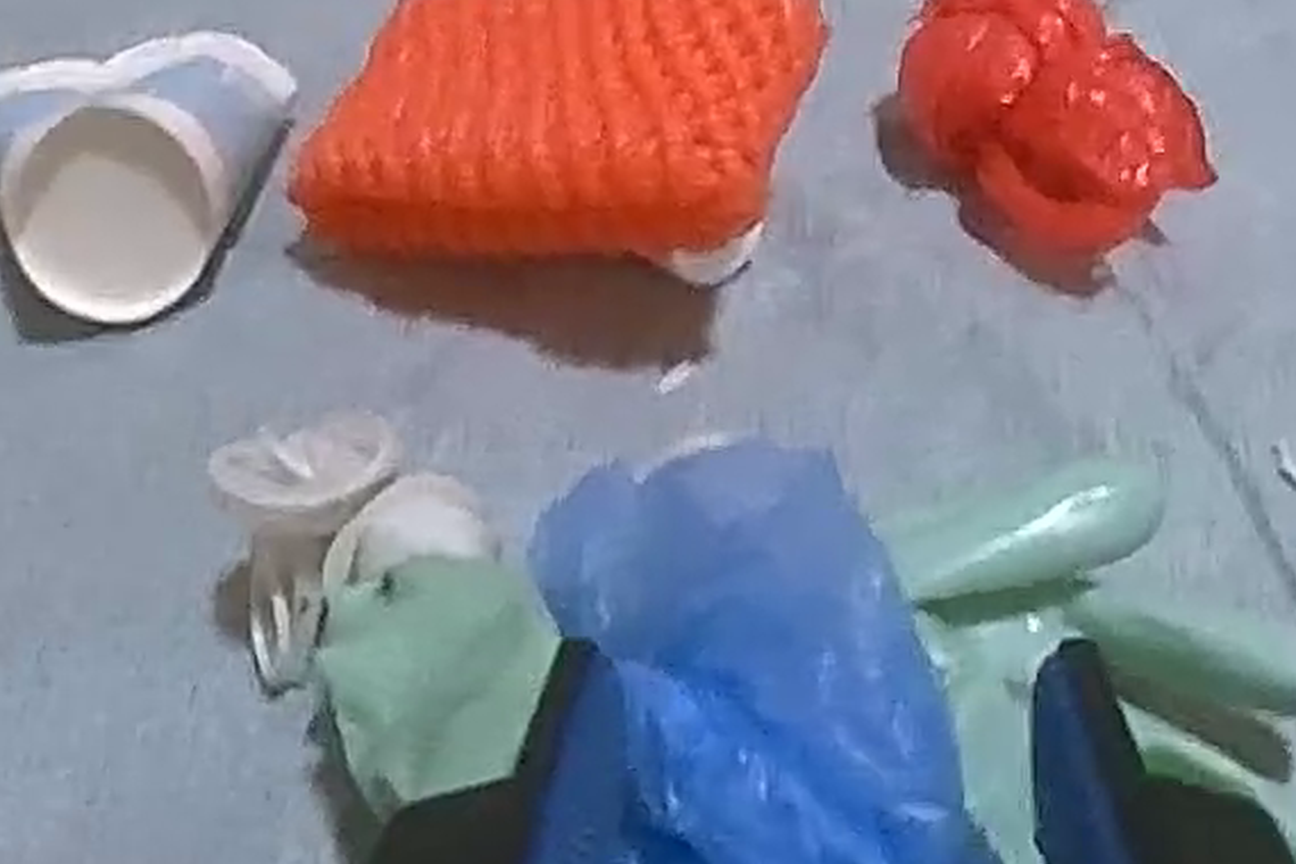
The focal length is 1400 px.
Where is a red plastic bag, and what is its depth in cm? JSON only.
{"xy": [1026, 101], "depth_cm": 30.8}
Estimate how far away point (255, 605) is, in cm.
23.4
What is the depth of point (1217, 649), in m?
0.210
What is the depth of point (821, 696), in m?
0.142
